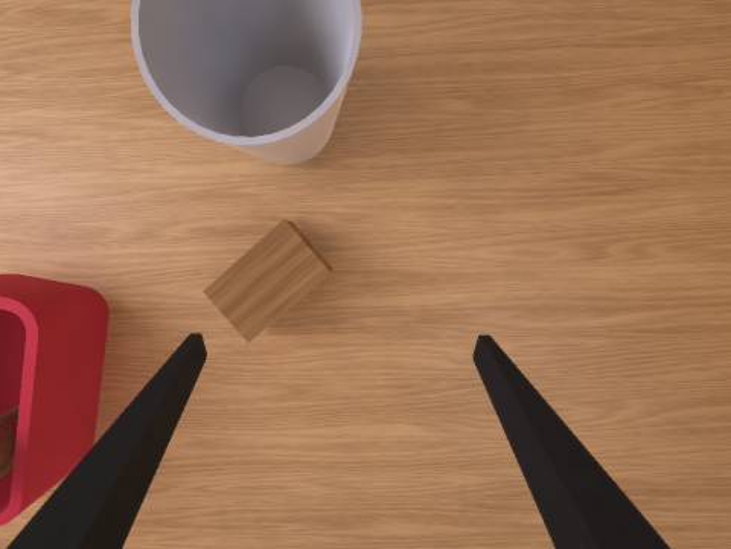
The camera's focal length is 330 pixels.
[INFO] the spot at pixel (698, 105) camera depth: 22.3 centimeters
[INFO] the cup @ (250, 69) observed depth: 19.1 centimeters
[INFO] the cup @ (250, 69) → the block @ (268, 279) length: 12.6 centimeters
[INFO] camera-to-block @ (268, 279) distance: 18.1 centimeters
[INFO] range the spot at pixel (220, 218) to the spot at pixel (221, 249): 2.0 centimeters
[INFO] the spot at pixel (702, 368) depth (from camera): 23.6 centimeters
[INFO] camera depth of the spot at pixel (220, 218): 20.8 centimeters
